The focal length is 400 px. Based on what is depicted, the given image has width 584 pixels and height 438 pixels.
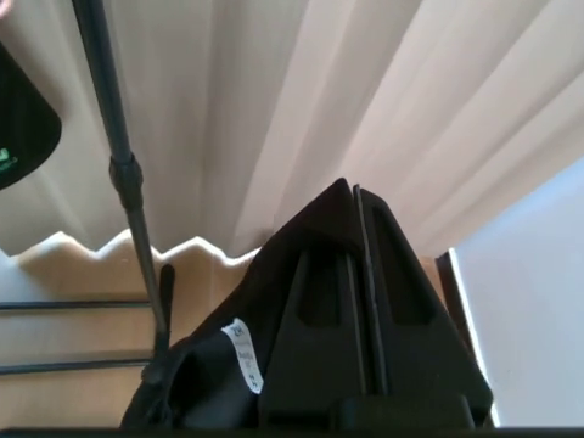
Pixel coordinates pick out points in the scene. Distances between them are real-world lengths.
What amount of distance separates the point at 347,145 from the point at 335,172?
0.317 feet

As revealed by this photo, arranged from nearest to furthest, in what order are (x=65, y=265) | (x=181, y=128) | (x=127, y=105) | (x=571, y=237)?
1. (x=127, y=105)
2. (x=181, y=128)
3. (x=571, y=237)
4. (x=65, y=265)

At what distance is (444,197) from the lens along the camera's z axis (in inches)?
42.26

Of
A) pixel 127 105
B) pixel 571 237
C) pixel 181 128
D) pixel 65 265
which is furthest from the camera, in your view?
pixel 65 265

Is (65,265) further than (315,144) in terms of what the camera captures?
Yes

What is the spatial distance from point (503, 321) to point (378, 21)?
1017 millimetres

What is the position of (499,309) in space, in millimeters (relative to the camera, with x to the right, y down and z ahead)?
(660, 289, 1202)

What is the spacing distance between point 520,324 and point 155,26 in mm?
1186

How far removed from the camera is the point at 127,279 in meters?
1.237

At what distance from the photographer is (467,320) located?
4.404 ft

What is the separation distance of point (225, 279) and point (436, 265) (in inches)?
32.18

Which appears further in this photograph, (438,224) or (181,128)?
(438,224)

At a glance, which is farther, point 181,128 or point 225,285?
point 225,285

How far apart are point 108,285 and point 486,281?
1196mm

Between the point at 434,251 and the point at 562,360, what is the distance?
56.9 cm

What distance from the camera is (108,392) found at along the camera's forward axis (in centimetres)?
107.9

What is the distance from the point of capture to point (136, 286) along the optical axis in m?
1.231

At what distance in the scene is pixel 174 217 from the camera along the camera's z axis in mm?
1124

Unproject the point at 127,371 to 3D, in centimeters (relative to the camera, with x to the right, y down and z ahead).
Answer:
(-45.3, 42.2, 111.3)

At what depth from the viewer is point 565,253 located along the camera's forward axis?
98.5cm

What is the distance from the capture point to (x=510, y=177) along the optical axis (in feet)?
3.264

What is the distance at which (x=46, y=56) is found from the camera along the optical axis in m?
0.620

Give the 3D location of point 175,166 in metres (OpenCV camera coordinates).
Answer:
(-0.260, -0.119, 0.908)
